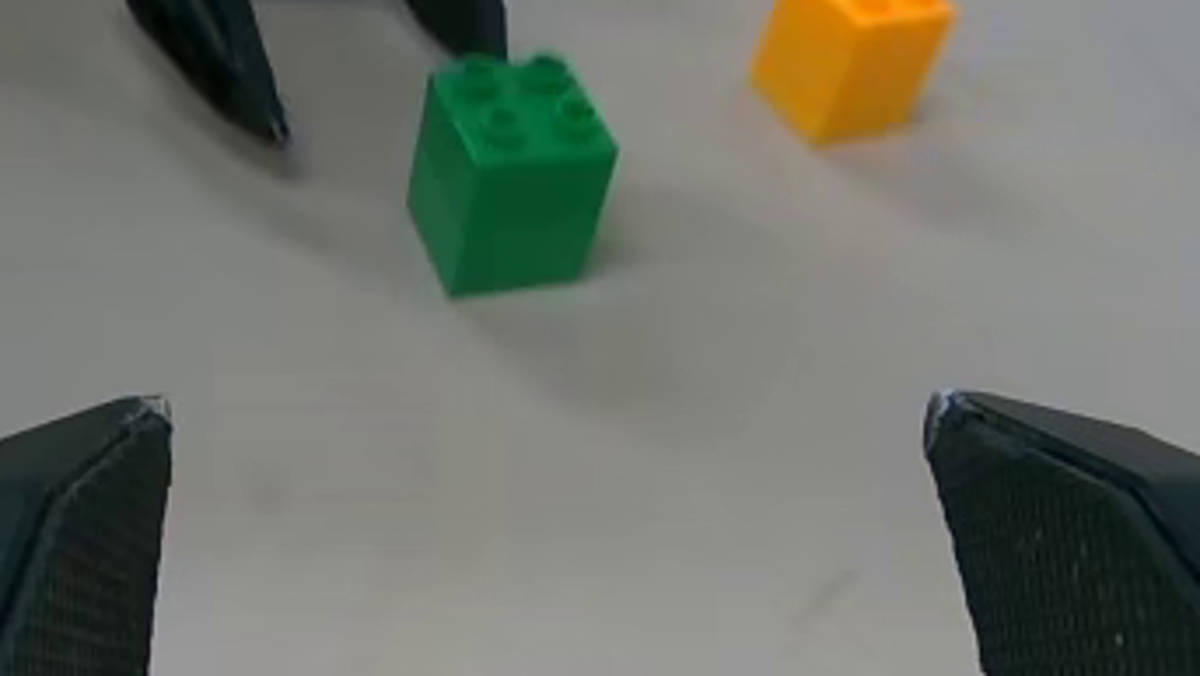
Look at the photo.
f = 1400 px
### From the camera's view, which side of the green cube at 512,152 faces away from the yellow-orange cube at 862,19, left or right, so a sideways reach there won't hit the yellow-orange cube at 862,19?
left

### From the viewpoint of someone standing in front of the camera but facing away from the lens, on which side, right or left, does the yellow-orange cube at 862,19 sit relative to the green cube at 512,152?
right

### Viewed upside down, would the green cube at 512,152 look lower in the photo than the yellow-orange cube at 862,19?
no

